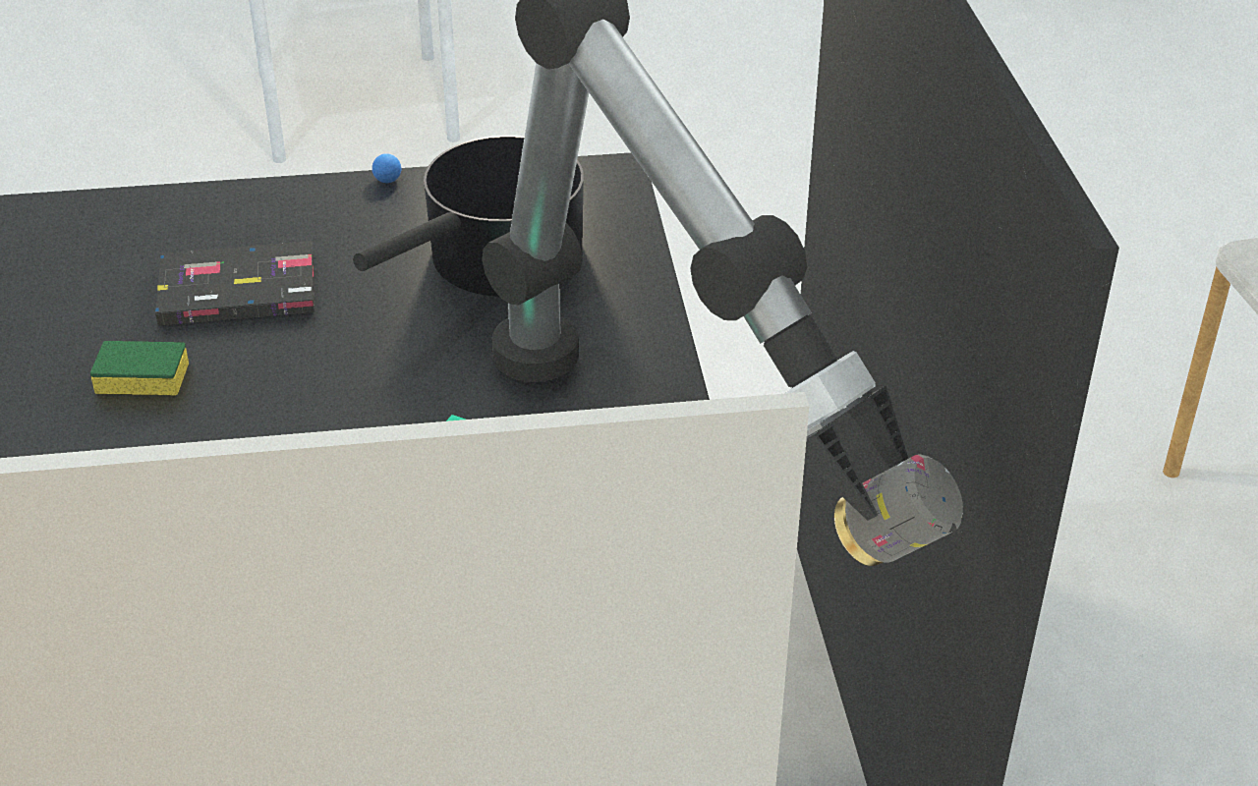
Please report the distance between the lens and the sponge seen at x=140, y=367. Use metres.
2.03 meters.

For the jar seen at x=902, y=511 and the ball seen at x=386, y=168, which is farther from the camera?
The ball.

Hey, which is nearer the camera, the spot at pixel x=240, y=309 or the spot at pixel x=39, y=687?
The spot at pixel x=39, y=687.

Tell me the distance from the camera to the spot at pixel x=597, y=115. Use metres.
3.95 meters.

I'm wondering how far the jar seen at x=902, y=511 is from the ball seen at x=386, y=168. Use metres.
1.01 meters.

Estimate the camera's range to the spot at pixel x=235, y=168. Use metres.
3.77 meters.

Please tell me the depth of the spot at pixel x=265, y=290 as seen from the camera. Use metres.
2.17 meters.

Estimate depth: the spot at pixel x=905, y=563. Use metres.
2.18 meters.

